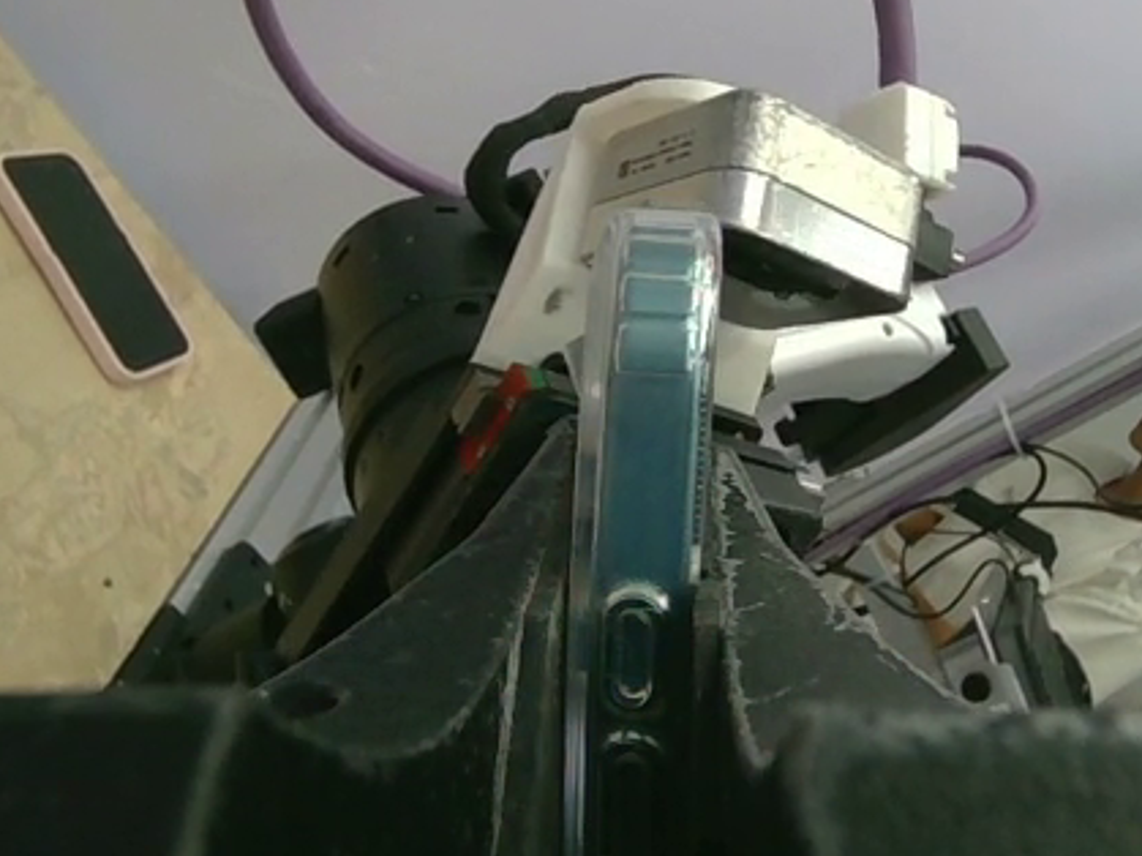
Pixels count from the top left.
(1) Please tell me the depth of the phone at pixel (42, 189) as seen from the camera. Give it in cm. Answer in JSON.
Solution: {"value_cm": 68.8}
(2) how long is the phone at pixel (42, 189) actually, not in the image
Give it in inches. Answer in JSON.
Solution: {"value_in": 6.1}
